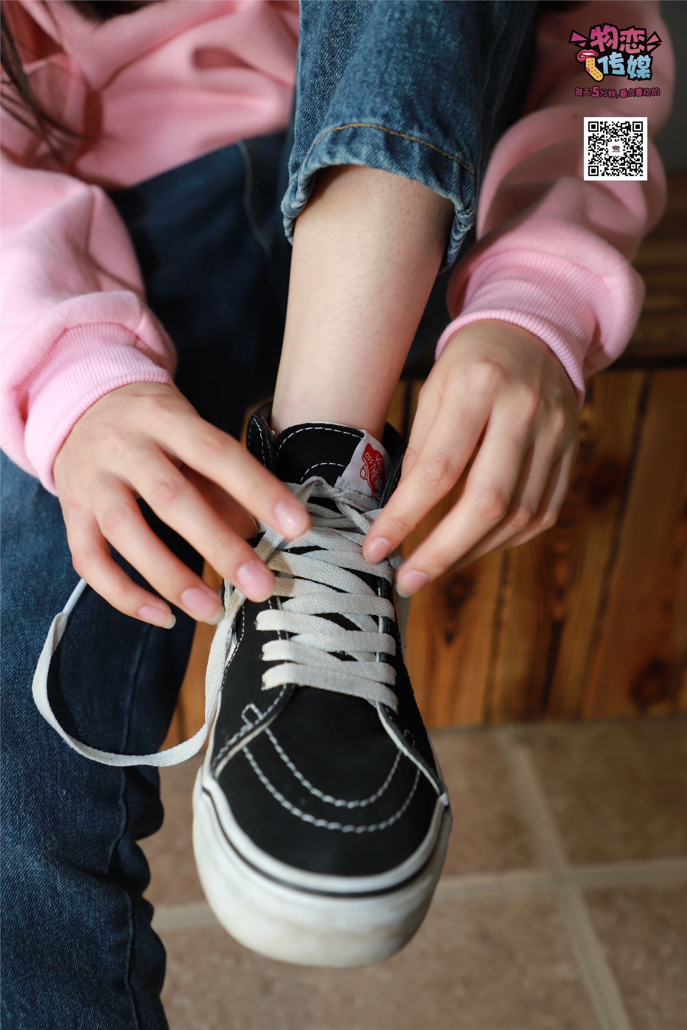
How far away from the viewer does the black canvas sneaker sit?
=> 0.43m.
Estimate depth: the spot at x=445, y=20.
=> 0.42m.
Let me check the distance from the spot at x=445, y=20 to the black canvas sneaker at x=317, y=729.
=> 0.28m.
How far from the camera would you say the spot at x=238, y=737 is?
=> 0.43m.
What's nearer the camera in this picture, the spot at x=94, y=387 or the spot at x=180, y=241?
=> The spot at x=94, y=387.
